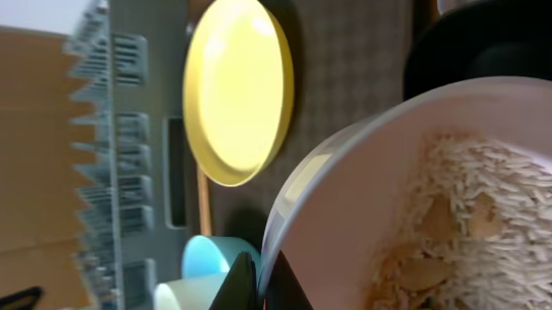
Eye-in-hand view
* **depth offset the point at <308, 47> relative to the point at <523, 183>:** 13.3 cm
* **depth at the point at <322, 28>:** 24.5 cm
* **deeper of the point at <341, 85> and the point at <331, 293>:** the point at <341, 85>
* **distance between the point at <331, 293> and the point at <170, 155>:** 34.3 cm
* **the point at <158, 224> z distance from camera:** 42.0 cm
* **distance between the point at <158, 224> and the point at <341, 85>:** 30.6 cm
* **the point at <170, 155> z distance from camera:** 42.4 cm
